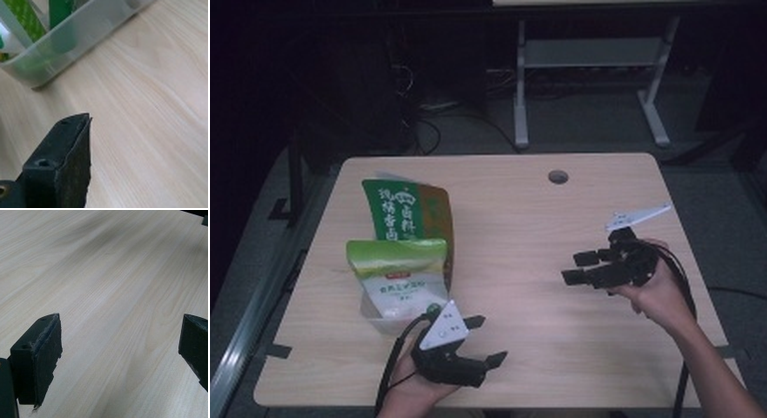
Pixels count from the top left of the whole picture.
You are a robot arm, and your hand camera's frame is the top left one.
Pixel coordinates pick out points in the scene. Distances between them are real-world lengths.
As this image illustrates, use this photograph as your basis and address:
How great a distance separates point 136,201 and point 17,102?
0.605 feet

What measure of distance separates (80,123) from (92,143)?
16.7 cm

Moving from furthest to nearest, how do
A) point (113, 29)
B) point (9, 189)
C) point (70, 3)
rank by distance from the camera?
point (113, 29) > point (70, 3) > point (9, 189)

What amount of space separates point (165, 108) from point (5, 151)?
0.162 meters

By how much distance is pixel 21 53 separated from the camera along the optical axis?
0.288m

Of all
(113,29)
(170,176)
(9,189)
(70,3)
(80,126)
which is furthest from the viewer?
(113,29)

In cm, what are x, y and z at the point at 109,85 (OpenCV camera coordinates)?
(0.6, -1.7, 29.2)

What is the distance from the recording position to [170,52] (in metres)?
0.280

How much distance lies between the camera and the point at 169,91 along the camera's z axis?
0.255m

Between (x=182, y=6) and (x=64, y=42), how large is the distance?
0.126m

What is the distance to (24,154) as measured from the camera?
0.290 meters

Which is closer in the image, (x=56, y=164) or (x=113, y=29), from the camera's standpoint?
(x=56, y=164)

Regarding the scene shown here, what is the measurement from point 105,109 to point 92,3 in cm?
10.1

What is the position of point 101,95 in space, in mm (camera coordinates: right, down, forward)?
(-2, -8, 289)

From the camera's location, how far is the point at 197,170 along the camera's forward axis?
20.5 cm

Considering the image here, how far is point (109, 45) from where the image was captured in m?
0.326

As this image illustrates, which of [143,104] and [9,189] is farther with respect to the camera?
[143,104]

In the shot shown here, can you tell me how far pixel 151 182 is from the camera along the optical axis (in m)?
0.216

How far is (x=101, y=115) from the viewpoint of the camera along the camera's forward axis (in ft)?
0.900

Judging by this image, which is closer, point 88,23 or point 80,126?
point 80,126

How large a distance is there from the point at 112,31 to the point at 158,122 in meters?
0.137

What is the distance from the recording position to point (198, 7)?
11.77 inches

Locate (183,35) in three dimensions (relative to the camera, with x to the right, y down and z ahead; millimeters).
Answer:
(76, -65, 285)
